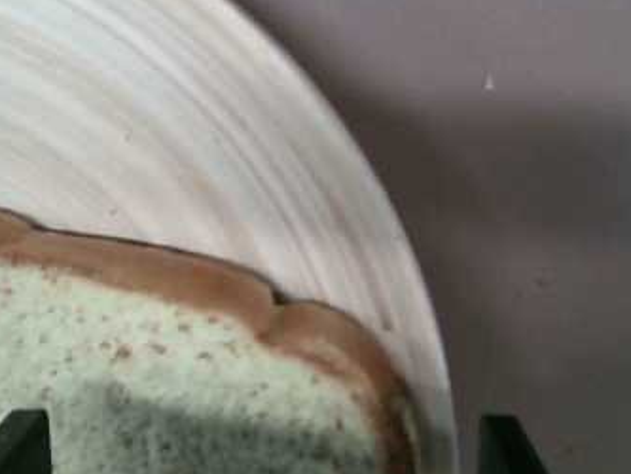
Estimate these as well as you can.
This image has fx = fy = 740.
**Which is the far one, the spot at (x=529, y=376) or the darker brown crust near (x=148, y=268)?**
The spot at (x=529, y=376), I'd say.

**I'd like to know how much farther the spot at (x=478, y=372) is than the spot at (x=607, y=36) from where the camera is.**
3.0 centimetres farther.

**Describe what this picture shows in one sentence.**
A slice of bread with brown specks lies on a pale, streaked round plate, which sits on a greyish-purple surface.

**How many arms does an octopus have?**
An octopus has eight arms.

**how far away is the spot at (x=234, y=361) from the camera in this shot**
That's 15.6 centimetres.

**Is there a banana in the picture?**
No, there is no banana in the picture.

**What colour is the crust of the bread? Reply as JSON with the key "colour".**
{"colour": "brown"}

